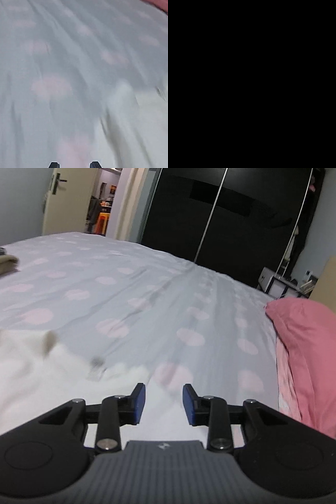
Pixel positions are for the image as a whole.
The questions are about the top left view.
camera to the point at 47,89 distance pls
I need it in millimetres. 368 mm
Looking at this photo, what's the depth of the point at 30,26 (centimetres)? 57.2 cm
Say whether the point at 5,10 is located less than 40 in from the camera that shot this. yes
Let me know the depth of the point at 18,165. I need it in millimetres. 242 mm
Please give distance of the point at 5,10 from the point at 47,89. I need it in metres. 0.449 m
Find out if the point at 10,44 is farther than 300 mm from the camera yes
